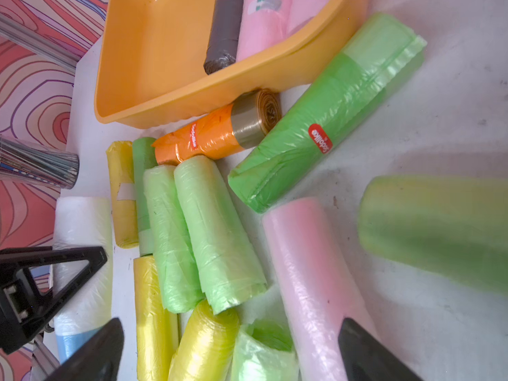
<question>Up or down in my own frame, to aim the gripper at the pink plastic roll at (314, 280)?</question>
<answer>You'd move down.</answer>
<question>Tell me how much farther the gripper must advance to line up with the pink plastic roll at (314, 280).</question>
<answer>Still 4.8 cm.</answer>
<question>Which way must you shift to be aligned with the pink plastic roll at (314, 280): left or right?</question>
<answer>Right, I think.</answer>
